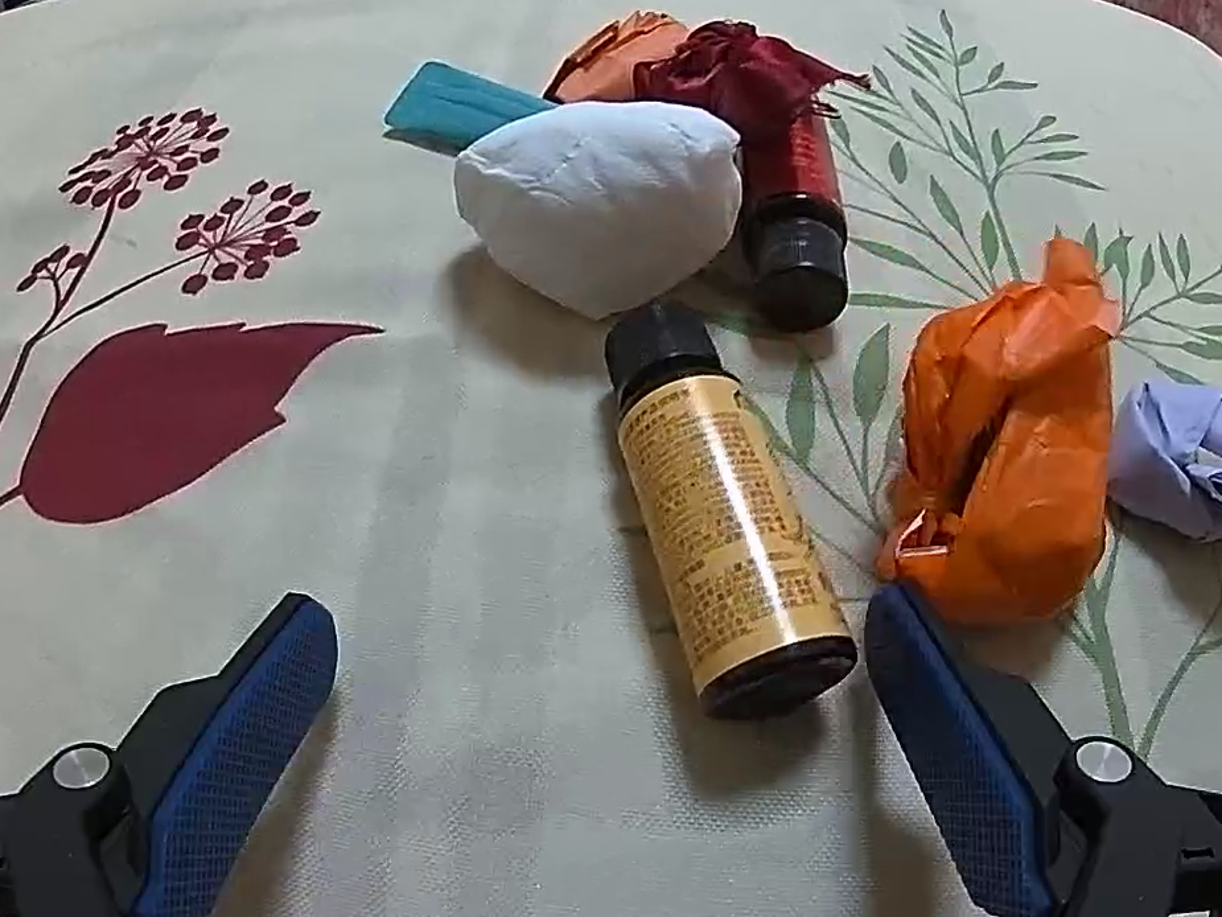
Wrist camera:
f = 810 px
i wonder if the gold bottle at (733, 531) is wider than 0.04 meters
Nope.

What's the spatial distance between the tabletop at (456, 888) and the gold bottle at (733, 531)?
0.067 meters.

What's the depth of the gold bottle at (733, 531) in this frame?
0.114 meters.

